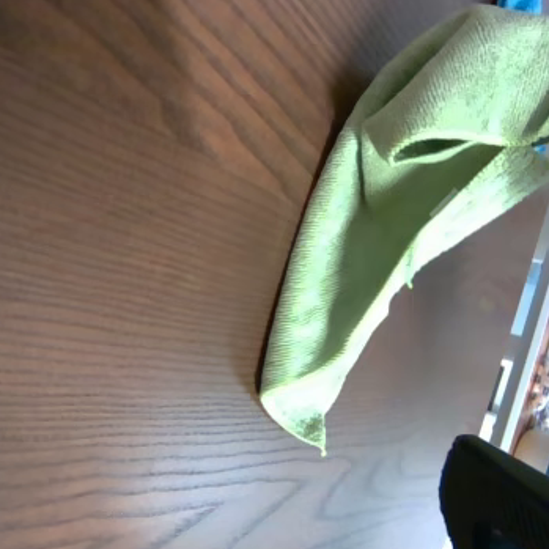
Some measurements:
After going 30 cm forward, am I still short of the green cloth near (508, 79)?
Answer:
no
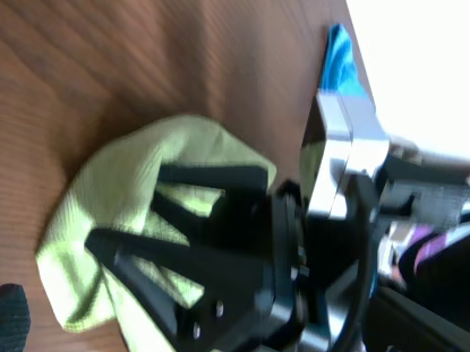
After going 7 cm forward, am I still short of the green cloth near (107, 199)?
Answer:
yes
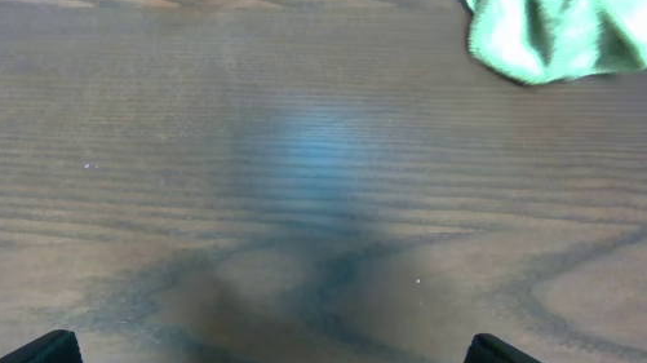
After going 40 cm forward, am I still short of the green cloth near (567, 25)?
Answer:
no
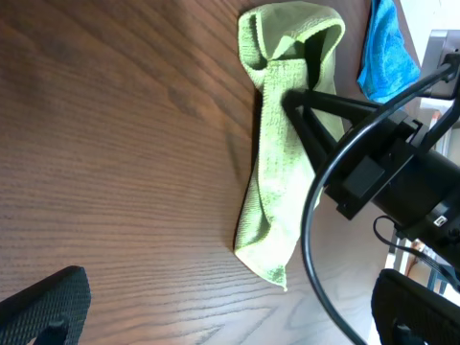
After going 30 cm forward, am I still short of the green cloth near (289, 32)?
Answer:
no
